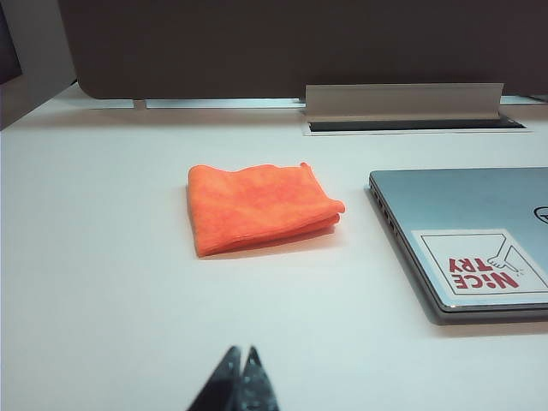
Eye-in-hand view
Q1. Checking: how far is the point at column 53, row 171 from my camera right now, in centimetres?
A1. The point at column 53, row 171 sits about 52.2 cm away.

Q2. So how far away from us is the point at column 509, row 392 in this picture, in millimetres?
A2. Depth: 249 mm.

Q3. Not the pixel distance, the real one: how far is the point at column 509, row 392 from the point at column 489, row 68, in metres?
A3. About 0.682 m.

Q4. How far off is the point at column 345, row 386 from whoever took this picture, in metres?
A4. 0.253 m.

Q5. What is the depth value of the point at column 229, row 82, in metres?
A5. Roughly 0.735 m.

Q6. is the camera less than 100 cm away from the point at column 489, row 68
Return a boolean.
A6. true

